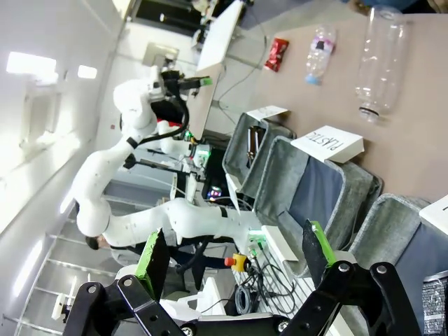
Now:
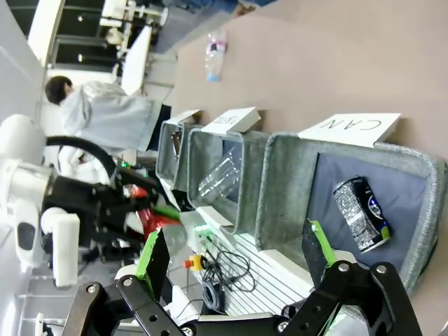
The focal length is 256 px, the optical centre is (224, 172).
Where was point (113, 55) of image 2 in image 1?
[197, 21]
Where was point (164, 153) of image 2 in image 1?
[236, 144]
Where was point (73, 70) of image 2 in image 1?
[152, 27]
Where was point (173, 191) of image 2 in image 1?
[238, 193]
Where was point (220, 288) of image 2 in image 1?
[257, 297]
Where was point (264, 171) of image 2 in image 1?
[362, 232]
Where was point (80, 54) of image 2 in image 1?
[162, 14]
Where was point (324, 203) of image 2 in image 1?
[407, 279]
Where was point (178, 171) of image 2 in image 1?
[250, 175]
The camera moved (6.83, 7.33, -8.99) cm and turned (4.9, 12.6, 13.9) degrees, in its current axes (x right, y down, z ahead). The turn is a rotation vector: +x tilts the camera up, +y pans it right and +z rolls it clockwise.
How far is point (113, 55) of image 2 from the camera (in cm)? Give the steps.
Same point in image 1: (197, 21)
Lens distortion: too large to triangulate
Depth ≈ 466.6 cm
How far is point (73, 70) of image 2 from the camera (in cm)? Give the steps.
Same point in image 1: (152, 27)
Lens distortion: too large to triangulate
Depth ≈ 451.2 cm
